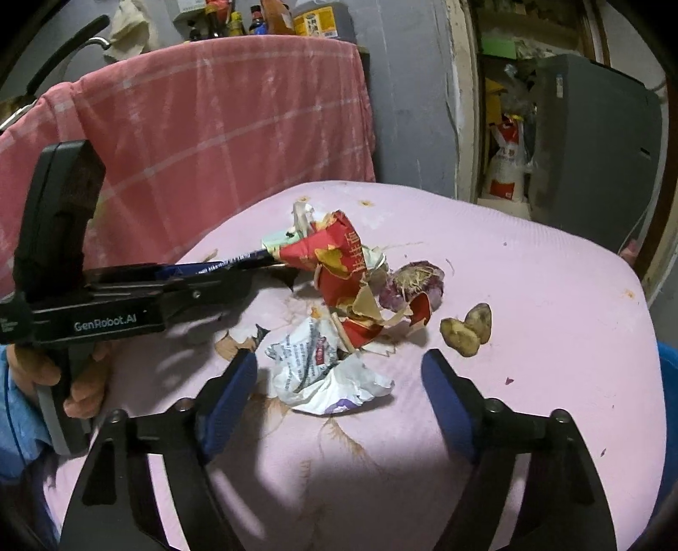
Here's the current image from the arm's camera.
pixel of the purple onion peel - (418, 281)
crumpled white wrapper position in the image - (321, 368)
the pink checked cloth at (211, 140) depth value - 0.25 metres
